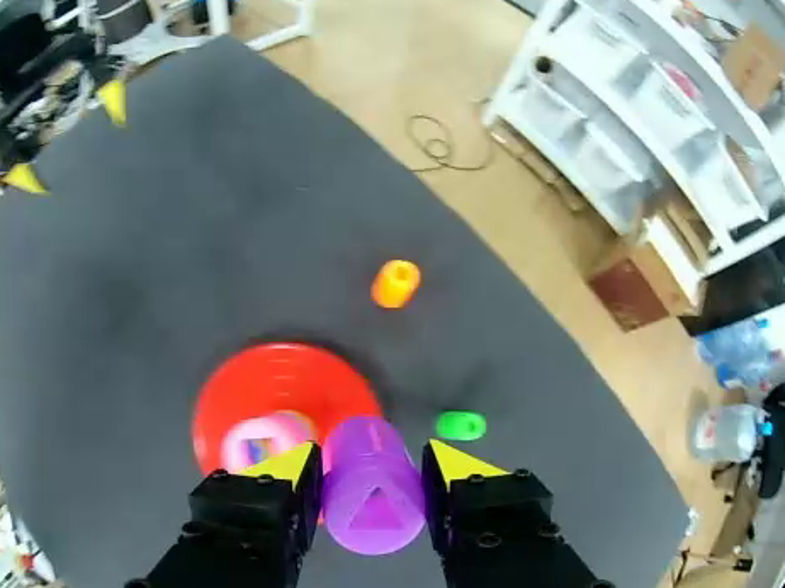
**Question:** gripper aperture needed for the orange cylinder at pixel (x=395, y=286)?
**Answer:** 3.7 cm

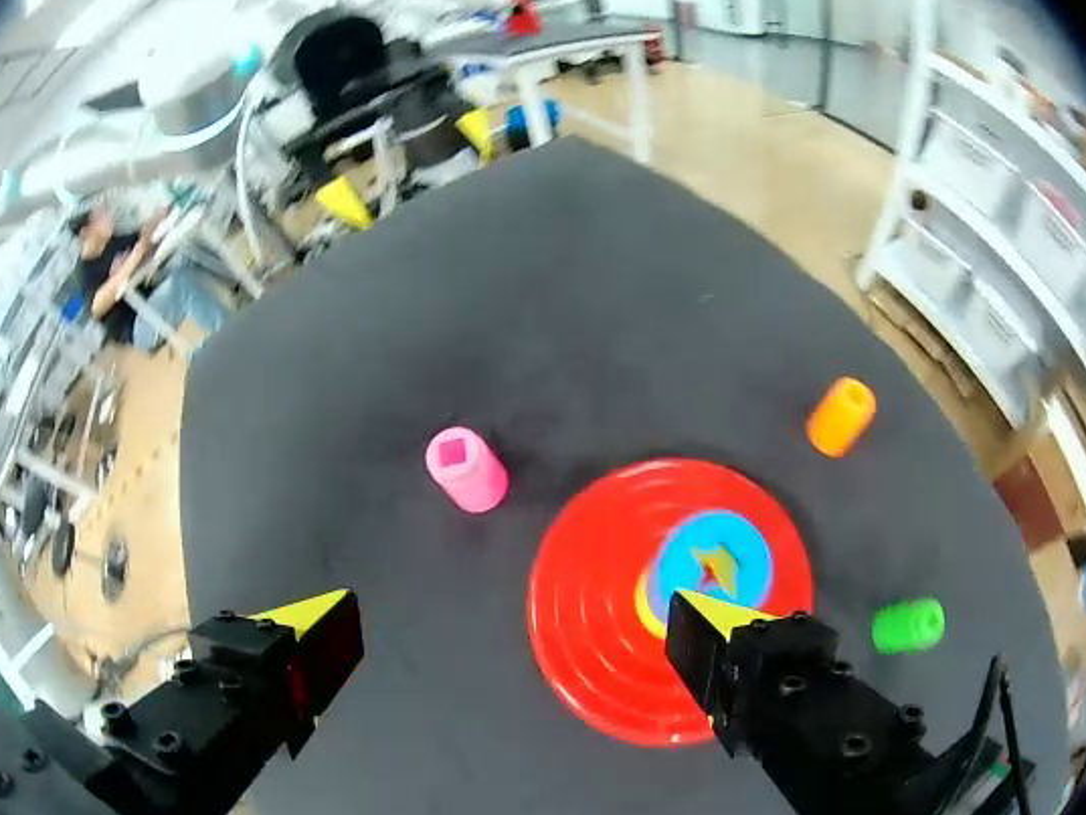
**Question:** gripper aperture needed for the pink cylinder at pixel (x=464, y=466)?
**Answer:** 3.7 cm

